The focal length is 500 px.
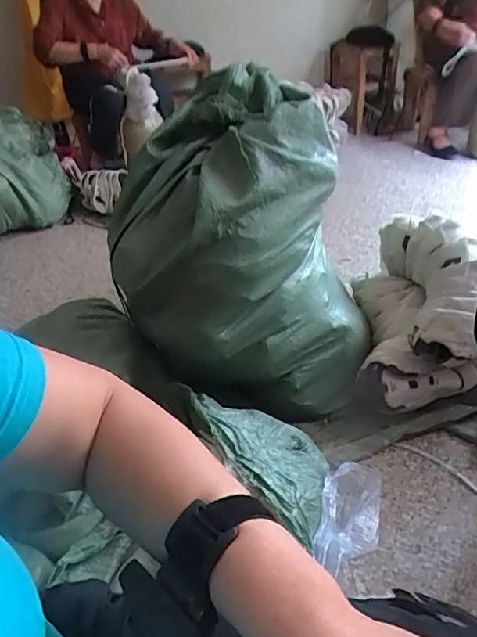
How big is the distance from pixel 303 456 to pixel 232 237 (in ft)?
1.30

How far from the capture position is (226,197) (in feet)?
2.79

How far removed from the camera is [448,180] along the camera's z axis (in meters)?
2.31

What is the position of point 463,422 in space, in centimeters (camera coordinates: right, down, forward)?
(45.4, 20.9, 100.7)

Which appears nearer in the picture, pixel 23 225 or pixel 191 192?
pixel 191 192

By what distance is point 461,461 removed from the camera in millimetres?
962

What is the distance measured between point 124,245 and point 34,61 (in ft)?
6.71

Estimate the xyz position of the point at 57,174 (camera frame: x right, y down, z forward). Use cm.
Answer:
(-70.8, -56.1, 195.0)

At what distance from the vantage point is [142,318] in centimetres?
95.9

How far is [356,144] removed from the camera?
262.4cm

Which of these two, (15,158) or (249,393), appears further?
(15,158)

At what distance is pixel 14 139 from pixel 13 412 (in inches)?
73.94

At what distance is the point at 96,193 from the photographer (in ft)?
6.60

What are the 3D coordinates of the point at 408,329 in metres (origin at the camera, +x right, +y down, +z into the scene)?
(0.344, 0.023, 1.009)

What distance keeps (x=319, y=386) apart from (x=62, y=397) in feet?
2.42

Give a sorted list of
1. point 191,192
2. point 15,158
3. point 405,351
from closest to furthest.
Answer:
point 191,192
point 405,351
point 15,158

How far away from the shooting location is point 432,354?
95.3 centimetres

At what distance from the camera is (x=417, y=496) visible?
908 mm

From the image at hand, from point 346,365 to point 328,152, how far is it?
1.364ft

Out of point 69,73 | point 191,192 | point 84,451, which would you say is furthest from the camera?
point 69,73

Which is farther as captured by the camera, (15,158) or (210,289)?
(15,158)

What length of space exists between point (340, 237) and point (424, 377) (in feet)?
2.80

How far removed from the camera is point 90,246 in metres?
1.86
